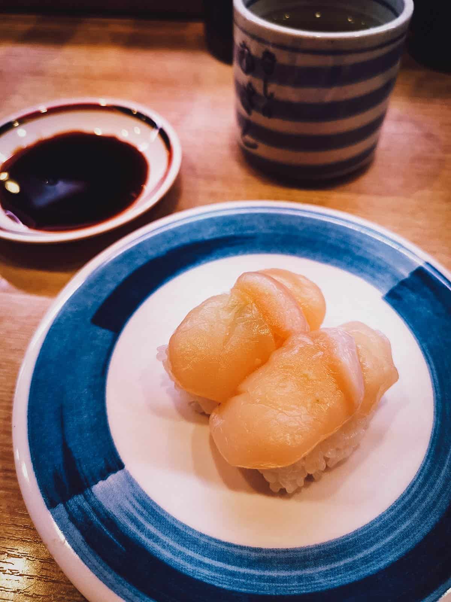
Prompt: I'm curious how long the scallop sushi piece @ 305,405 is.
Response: Around 2.6 in, longest side.

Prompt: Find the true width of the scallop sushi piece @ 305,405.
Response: The scallop sushi piece @ 305,405: about 1.6 in.

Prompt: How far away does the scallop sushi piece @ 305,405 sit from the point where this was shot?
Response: About 7.4 in from the camera.

